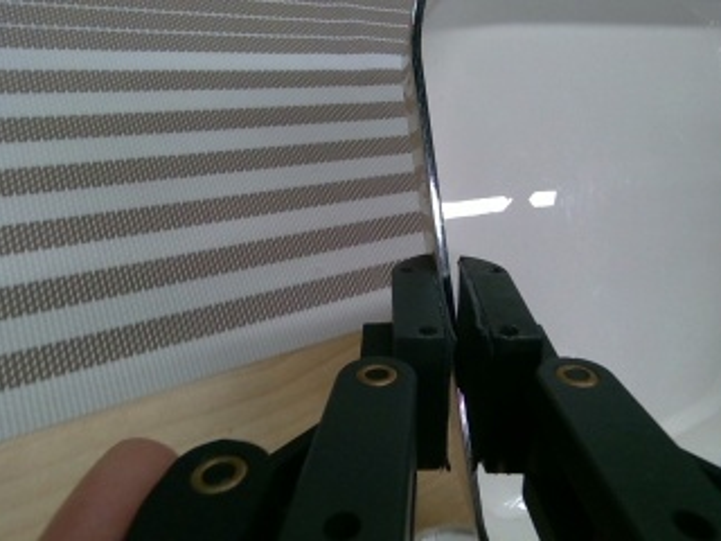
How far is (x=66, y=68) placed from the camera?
0.21m

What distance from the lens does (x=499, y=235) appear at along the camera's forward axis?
128 millimetres

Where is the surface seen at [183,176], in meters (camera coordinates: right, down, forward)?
(-0.072, -0.039, 0.209)

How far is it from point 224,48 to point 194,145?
0.202 ft

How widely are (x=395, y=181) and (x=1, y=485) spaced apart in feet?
0.62

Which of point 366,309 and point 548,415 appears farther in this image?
point 366,309

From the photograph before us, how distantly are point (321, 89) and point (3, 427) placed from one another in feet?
0.64

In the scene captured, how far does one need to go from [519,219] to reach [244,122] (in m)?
0.15

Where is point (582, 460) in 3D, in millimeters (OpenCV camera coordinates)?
(26, 22, 55)

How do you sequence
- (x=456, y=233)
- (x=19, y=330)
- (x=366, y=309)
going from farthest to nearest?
(x=366, y=309), (x=19, y=330), (x=456, y=233)

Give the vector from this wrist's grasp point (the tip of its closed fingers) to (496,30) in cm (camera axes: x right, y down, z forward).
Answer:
(1.8, -7.3, 1.8)

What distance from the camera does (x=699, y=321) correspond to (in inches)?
6.02

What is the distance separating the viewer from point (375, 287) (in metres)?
0.22

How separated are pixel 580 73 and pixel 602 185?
35 millimetres

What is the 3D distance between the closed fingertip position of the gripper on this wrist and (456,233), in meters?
0.02

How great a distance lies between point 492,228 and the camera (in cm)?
12.7

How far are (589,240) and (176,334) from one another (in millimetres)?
144

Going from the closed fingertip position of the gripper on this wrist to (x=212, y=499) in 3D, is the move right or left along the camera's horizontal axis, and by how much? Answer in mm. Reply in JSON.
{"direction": "left", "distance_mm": 36}

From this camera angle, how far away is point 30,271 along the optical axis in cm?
17.4

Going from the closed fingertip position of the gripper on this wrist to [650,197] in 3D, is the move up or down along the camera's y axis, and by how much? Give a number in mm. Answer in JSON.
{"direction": "up", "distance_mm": 32}

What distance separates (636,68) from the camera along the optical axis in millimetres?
154

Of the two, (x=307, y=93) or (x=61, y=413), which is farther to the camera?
(x=307, y=93)

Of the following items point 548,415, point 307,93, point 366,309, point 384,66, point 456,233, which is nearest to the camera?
point 548,415

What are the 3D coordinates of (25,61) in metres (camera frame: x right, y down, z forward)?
(-0.132, -0.083, 0.205)

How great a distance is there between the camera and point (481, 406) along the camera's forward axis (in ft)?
0.25

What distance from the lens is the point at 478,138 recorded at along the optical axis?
12.7 cm

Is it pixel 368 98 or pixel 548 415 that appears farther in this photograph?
pixel 368 98
